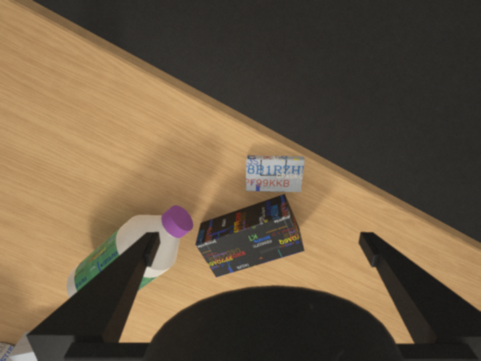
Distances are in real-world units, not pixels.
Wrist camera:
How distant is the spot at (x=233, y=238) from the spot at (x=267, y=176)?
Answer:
approx. 7.1 cm
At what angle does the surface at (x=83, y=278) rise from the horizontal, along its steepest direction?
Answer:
approx. 47°
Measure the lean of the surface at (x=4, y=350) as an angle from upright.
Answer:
approx. 0°
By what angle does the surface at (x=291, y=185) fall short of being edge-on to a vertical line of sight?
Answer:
approx. 90°
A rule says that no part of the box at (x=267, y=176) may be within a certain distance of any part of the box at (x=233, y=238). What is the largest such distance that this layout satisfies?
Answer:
approx. 0.6 cm
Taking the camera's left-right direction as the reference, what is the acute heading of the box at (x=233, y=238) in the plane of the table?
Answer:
approx. 23°
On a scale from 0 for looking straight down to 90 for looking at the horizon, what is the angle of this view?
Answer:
approx. 29°
